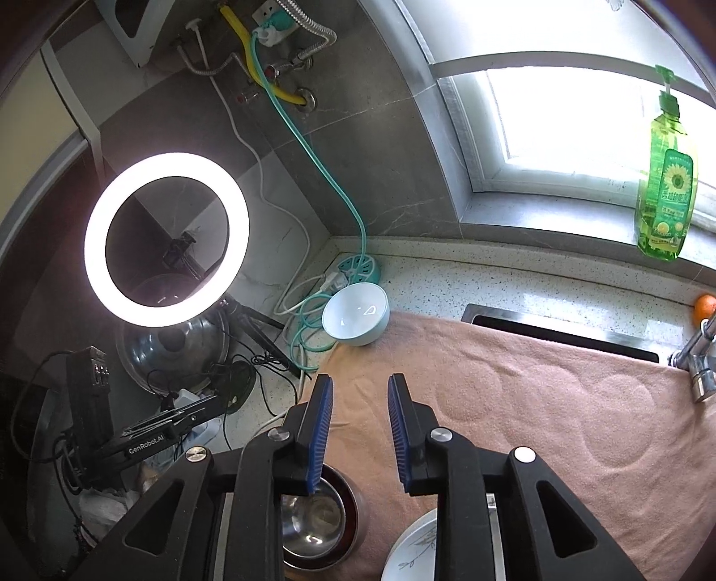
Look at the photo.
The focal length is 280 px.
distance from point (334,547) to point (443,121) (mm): 607
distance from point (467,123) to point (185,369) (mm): 799
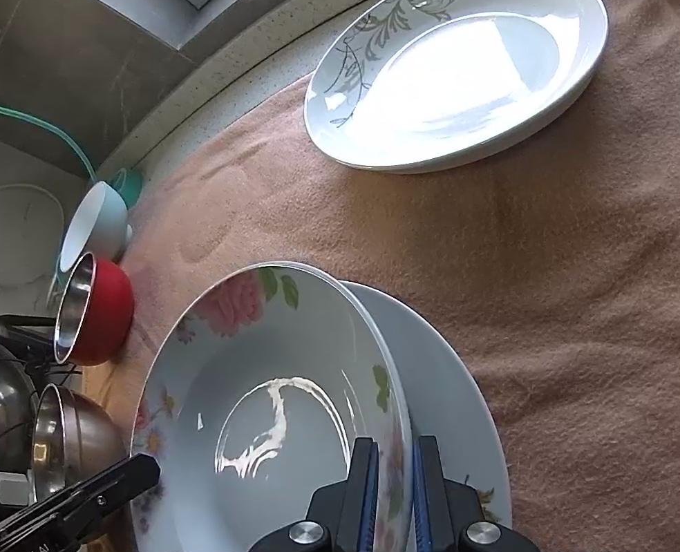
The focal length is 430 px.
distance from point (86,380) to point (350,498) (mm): 436
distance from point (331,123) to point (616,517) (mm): 245
